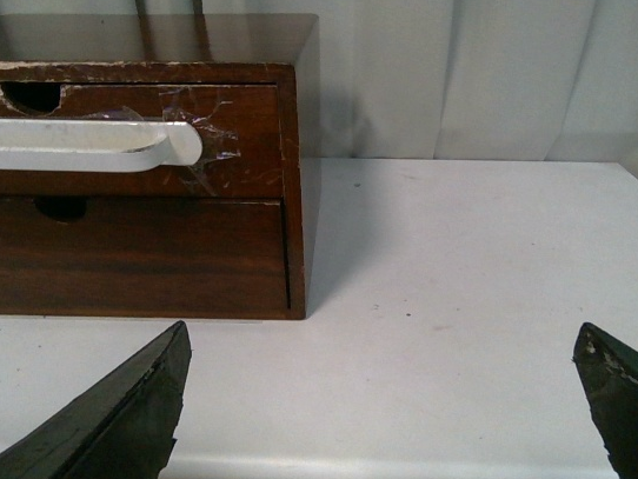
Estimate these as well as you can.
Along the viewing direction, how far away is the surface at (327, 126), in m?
0.655 meters.
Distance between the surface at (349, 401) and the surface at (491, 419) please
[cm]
9.8 centimeters.
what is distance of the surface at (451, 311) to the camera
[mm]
409 millimeters.
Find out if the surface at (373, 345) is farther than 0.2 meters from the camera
Yes.
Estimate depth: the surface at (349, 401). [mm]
332 millimeters.
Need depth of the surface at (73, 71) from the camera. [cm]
29.5 centimeters.
